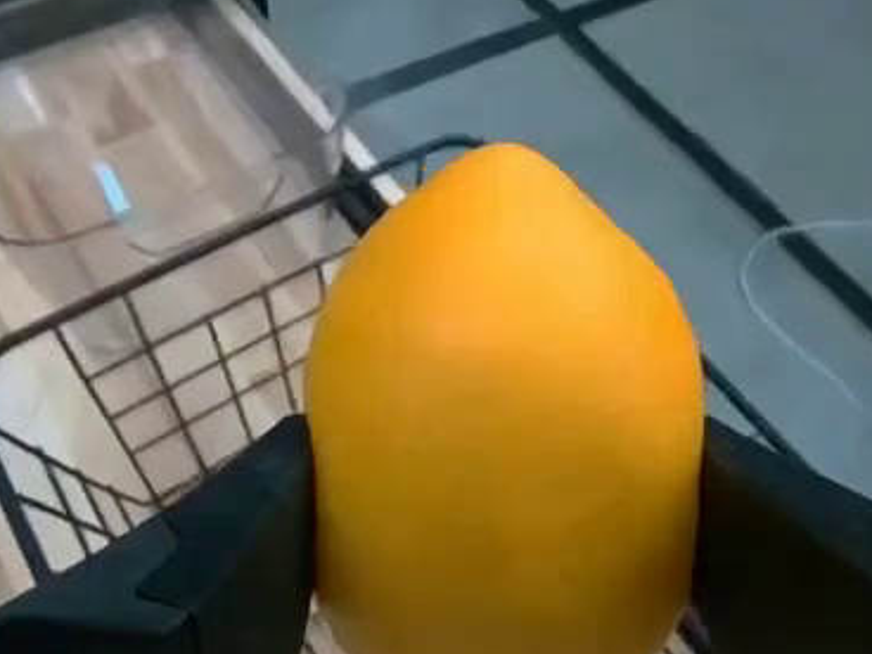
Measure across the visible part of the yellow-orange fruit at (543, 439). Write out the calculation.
True span: about 4.7 cm
Edge pixels: (311, 439), (702, 439)
Span in the image = 702 - 311 = 391 px
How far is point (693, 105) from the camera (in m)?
1.76
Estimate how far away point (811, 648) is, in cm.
7.8
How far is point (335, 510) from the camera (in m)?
0.09
